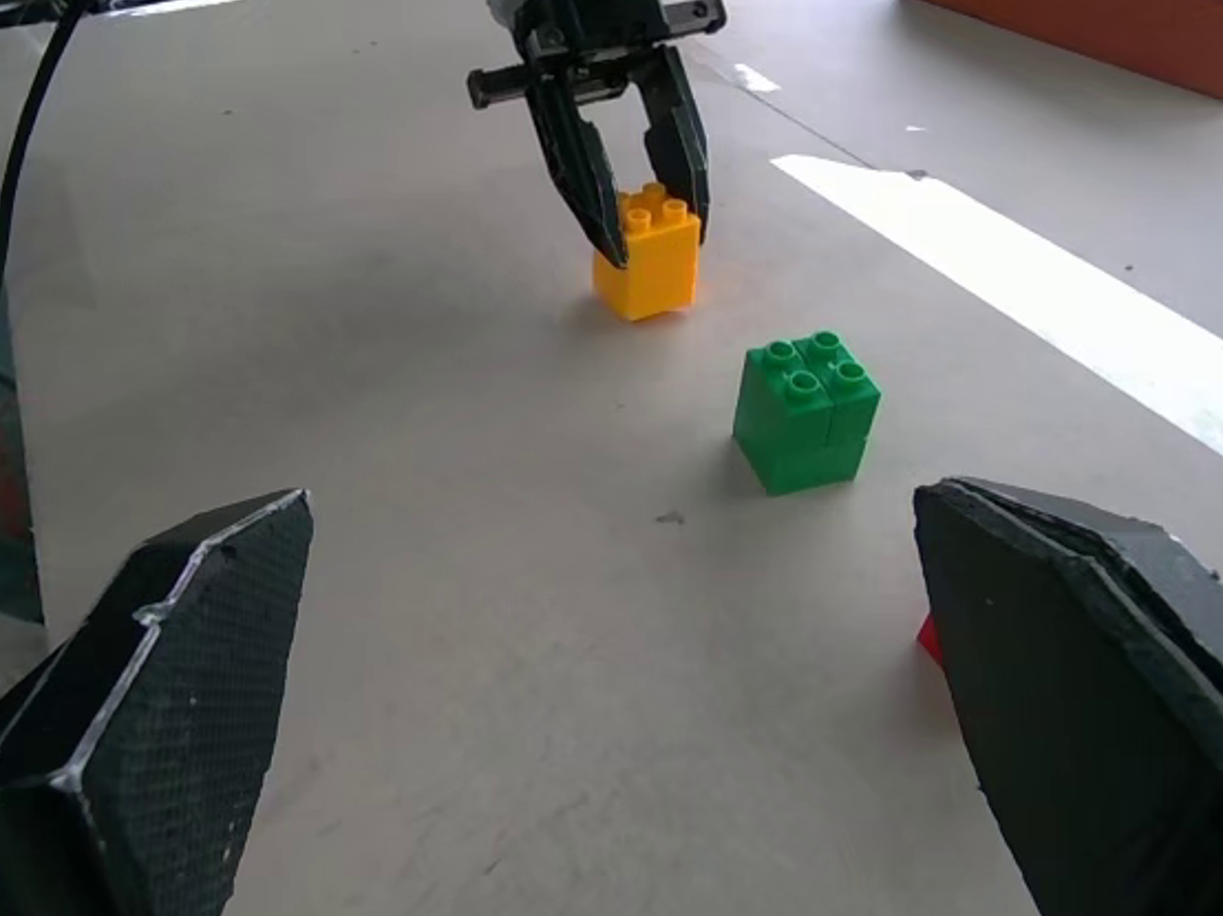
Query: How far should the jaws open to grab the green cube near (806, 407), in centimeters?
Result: 4.4 centimeters
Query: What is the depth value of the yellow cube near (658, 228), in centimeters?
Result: 31.4 centimeters
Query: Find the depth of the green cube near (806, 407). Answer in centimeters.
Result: 25.0 centimeters
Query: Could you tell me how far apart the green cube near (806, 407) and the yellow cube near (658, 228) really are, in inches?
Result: 3.8 inches
